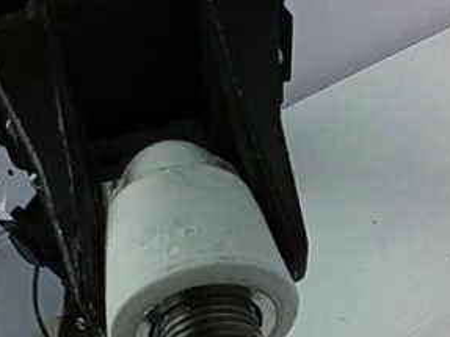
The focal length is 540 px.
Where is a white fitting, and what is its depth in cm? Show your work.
Location: (187, 228)
Opposite edges: (106, 271), (269, 230)
Apparent size = √((269 - 106)² + (271 - 230)²) = 168 px
True size ≈ 3.2 cm
Distance from the camera = focal length × true size / apparent size = 540 × 3.2 / 168 = 10.3 cm
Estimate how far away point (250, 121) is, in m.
0.123
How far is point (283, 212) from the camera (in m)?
0.114
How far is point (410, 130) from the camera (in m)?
0.594
